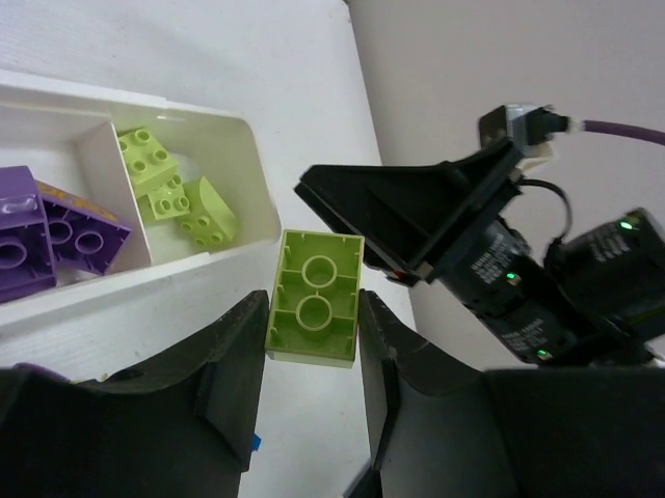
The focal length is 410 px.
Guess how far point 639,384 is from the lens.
about 0.033 m

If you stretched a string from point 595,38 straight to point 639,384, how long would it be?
about 0.756 m

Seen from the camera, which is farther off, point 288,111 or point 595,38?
point 595,38

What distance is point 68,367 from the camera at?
about 0.219 m

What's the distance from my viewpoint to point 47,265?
about 0.182 m

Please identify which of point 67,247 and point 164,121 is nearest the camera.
point 67,247

